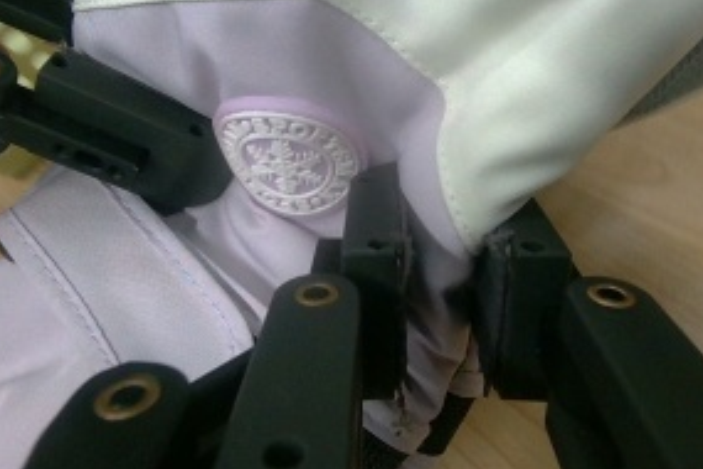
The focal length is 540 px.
Horizontally in the camera view, the space between the round embossed badge and the glove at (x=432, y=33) lies on which side of the glove, left or right? left
If the arm slides the glove to the left in the image, does that move it away from or toward the round embossed badge? toward
Turn the image a quarter turn counterclockwise. Which of the glove or the round embossed badge would then be further left? the glove
